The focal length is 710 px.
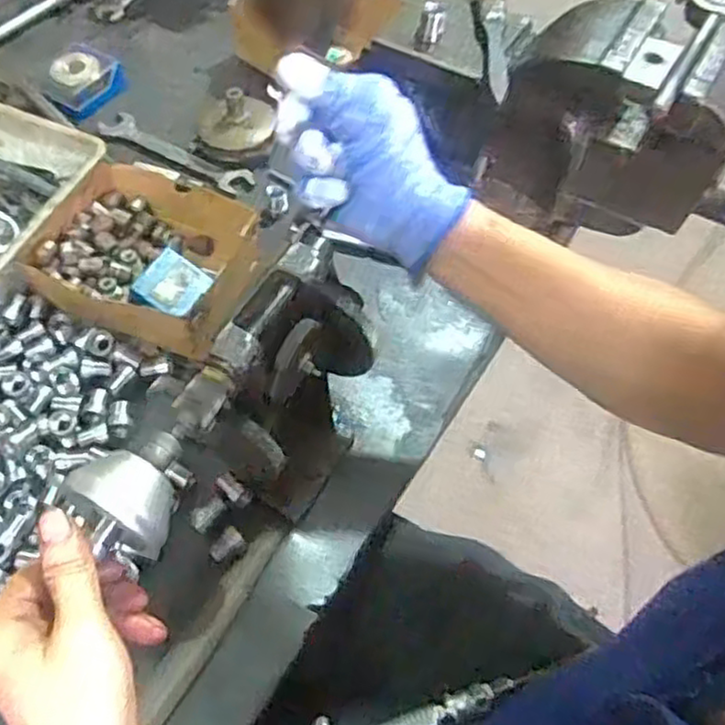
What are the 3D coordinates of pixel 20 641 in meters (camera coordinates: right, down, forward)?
(-0.137, 0.112, 0.261)

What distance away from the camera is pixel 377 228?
43.9cm

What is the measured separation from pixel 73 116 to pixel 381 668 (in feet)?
1.97

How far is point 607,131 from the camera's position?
606 mm

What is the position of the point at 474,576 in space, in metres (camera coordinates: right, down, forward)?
(0.085, 0.171, 0.568)

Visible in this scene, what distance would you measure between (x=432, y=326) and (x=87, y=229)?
30.2cm

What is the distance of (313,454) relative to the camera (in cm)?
51.3

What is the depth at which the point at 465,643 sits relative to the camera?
566 mm

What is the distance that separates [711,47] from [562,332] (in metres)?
0.27

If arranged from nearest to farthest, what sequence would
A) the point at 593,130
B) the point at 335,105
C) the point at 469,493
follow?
the point at 335,105, the point at 593,130, the point at 469,493

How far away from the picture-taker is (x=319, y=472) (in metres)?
0.51

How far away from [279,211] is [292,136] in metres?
0.24

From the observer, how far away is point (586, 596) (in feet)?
3.57

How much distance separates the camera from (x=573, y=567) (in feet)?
3.67

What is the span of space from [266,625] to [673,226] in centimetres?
46.9

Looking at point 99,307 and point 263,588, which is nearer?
point 263,588

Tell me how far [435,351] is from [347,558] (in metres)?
0.19

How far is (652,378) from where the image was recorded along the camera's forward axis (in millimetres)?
445

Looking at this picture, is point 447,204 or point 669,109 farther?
point 669,109

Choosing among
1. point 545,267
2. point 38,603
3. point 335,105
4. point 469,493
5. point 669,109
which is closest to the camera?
point 38,603

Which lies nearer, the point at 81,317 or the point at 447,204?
the point at 447,204

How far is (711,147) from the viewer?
59.7 cm

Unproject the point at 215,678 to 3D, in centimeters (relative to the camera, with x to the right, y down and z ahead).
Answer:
(-9.5, 20.3, 43.2)
